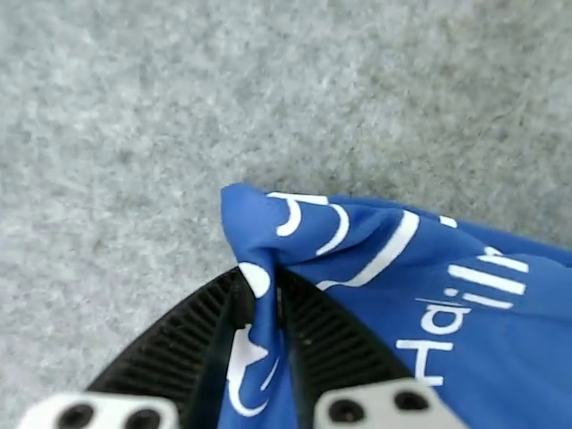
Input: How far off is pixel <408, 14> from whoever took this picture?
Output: Its depth is about 109 mm.
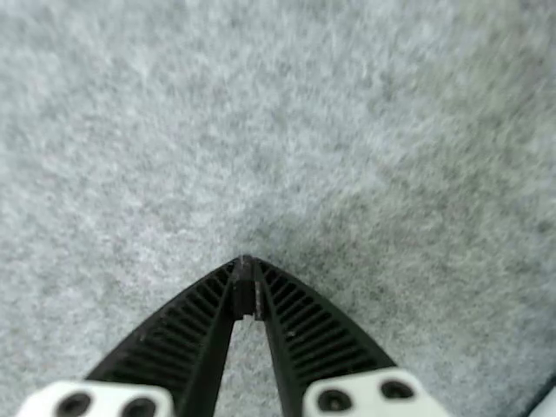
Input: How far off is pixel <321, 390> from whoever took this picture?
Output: Its depth is about 71 mm.
